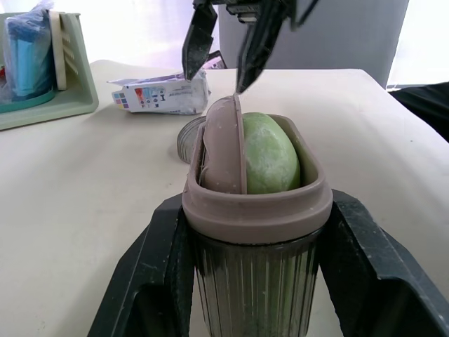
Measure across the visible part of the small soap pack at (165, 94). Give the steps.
True span ~ 12.9 cm
Opposite edges: (114, 101), (208, 90)
Span in the image = sqrt((208 - 114)**2 + (101 - 90)**2) = 95 px
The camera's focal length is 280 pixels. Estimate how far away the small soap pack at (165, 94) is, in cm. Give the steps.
Distance = focal length * true span / span in the image = 280 * 12.9 / 95 = 38.0 cm
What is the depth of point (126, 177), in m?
0.26
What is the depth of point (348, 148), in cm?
26.7
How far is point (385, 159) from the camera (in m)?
0.25
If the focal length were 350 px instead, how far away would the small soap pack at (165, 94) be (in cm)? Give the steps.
Distance = focal length * true span / span in the image = 350 * 12.9 / 95 = 47.5 cm
